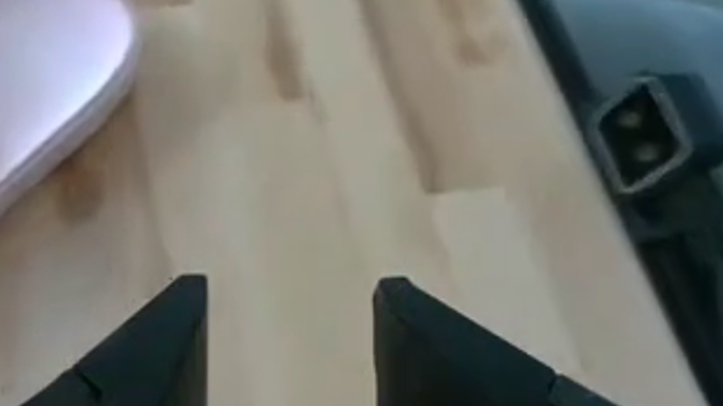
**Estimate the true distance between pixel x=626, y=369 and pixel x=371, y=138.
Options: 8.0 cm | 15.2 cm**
15.2 cm

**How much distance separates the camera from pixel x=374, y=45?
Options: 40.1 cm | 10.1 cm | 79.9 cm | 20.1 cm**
40.1 cm

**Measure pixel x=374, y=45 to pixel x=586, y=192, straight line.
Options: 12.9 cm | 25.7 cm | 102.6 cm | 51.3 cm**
12.9 cm

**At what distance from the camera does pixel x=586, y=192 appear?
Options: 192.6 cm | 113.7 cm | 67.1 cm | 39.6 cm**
39.6 cm

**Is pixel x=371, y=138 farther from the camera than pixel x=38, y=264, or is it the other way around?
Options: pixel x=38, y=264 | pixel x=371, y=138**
pixel x=371, y=138

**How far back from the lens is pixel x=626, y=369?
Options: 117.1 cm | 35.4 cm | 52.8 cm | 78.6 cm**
35.4 cm

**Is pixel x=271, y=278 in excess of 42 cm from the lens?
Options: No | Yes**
No

